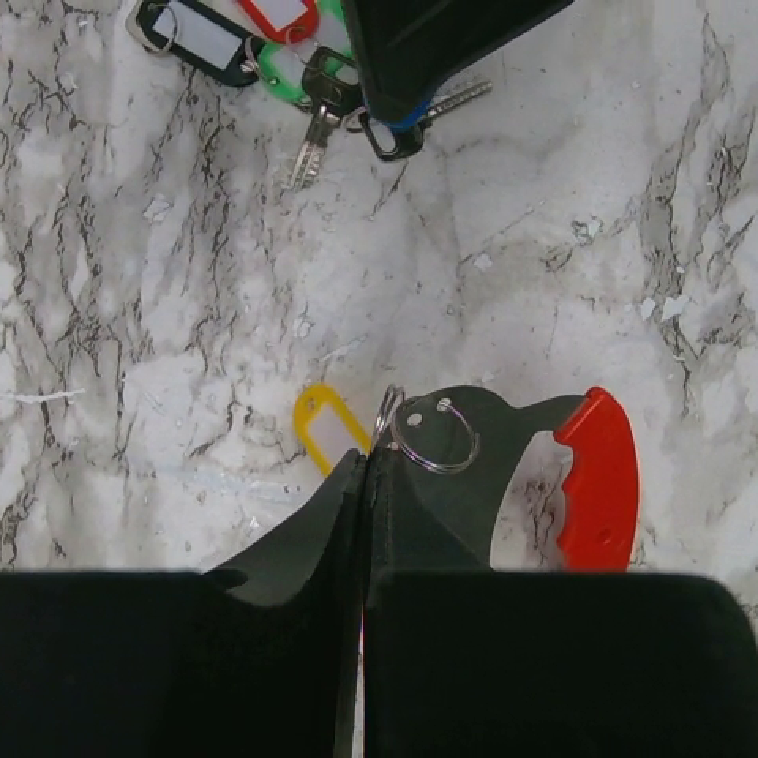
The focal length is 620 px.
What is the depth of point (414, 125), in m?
0.232
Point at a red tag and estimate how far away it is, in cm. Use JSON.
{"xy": [278, 27], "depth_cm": 22.3}
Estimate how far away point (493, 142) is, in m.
0.237
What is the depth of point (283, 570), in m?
0.077
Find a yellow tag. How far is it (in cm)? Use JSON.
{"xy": [327, 427], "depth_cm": 23.3}
